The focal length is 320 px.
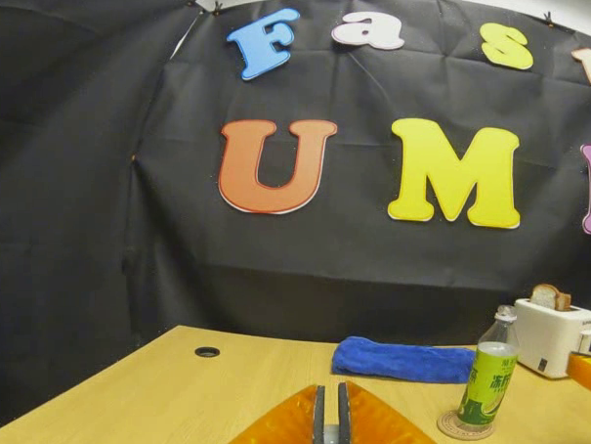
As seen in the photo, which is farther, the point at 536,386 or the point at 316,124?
the point at 316,124

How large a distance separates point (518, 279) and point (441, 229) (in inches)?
9.62

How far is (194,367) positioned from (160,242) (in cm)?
44.0

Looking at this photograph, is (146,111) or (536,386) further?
(146,111)

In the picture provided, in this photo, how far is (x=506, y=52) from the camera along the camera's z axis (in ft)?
2.30

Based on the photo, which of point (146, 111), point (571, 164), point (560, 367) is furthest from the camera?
point (146, 111)

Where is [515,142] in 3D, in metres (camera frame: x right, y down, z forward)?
(0.566, -0.263, 0.655)

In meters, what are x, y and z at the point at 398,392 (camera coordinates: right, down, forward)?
(0.167, 0.320, 0.427)

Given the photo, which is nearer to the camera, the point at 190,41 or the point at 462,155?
the point at 462,155

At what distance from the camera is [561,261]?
22.83 inches

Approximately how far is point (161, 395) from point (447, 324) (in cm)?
62.3

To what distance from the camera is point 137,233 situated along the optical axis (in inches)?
31.43

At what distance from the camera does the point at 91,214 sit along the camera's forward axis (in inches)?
27.50

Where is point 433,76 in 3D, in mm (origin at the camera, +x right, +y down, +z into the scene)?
(371, -484, 740)

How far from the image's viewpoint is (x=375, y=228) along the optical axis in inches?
27.59

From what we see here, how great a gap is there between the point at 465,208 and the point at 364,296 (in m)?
0.34

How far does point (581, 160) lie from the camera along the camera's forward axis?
23.73 inches

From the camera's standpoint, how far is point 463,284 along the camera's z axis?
2.044 feet

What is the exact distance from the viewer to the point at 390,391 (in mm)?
433

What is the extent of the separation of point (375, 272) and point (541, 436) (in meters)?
0.51

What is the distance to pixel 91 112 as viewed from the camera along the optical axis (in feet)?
2.24

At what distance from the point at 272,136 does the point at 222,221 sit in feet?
0.95

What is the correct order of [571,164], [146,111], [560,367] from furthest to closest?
[146,111]
[571,164]
[560,367]
